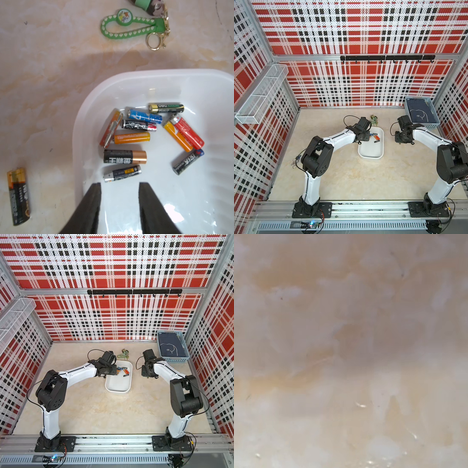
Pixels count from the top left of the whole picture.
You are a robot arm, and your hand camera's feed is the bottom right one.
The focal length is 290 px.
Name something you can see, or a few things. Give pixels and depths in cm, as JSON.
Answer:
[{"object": "worktop", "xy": [357, 293], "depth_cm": 15.4}]

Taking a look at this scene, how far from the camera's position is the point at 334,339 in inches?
6.04

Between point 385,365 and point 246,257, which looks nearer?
point 246,257

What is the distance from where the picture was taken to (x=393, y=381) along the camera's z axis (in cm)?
16.2

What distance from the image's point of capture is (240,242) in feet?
0.454

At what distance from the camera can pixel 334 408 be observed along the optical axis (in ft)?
0.514

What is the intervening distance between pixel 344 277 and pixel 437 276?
0.156 feet

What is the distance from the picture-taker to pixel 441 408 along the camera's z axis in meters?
0.169

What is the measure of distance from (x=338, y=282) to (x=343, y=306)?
1.2 centimetres

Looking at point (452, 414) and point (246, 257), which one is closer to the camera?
point (246, 257)

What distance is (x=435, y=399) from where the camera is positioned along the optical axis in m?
0.168

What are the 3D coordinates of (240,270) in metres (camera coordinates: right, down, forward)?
(-0.058, -0.039, 0.140)

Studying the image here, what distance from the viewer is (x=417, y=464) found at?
0.555ft

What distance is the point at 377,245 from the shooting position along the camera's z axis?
154 mm

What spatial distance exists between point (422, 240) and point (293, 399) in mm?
101

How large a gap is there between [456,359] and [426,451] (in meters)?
0.048

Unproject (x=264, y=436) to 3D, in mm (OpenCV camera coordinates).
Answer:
(-47, 44, 150)
